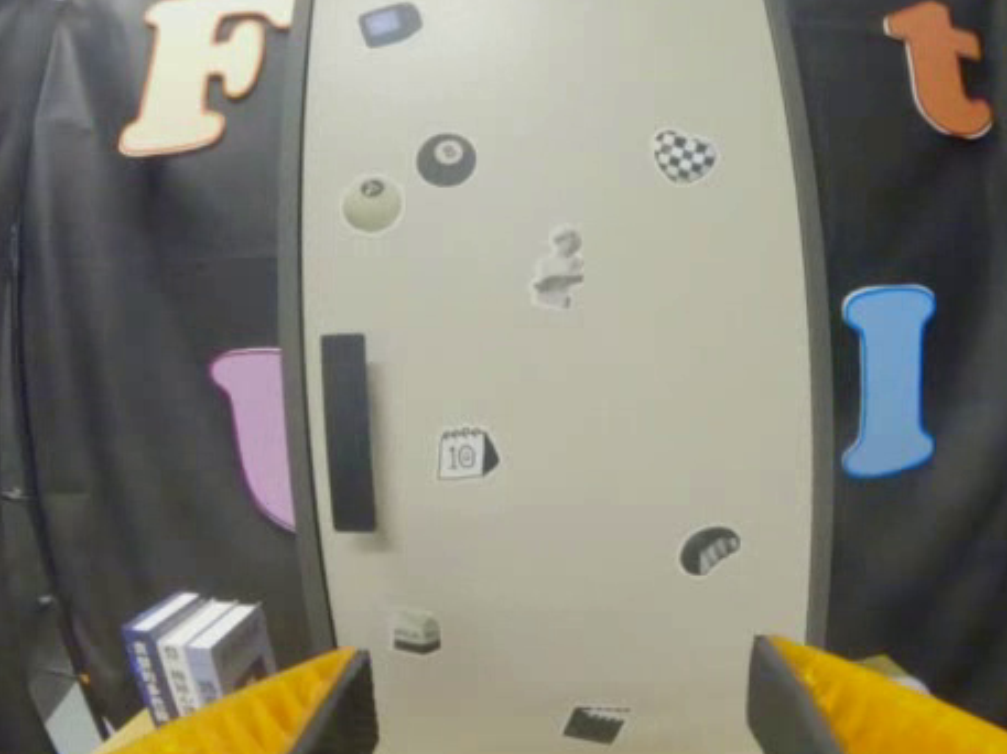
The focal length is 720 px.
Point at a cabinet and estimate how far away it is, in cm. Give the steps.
Location: (560, 391)
Opposite edges: (303, 396), (816, 368)
Size in pixels = sqrt((816 - 303)^2 + (396 - 368)^2) = 514 px
Physical size ≈ 37.1 cm
Depth = focal length * physical size / size in pixels = 720 * 37.1 / 514 = 52.0 cm
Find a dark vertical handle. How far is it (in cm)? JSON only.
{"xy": [347, 431], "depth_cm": 47.6}
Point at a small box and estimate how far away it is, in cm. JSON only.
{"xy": [197, 651], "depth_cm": 65.5}
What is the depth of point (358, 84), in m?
0.490
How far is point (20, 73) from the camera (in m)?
0.831
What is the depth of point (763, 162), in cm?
50.6
